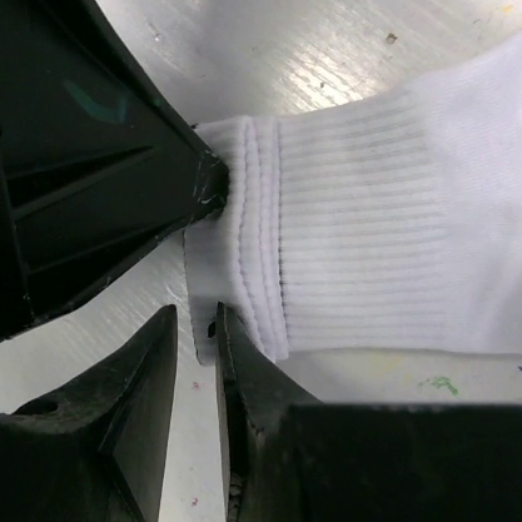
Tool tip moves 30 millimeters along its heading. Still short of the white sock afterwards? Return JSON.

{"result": false}

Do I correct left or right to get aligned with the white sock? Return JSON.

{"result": "right"}

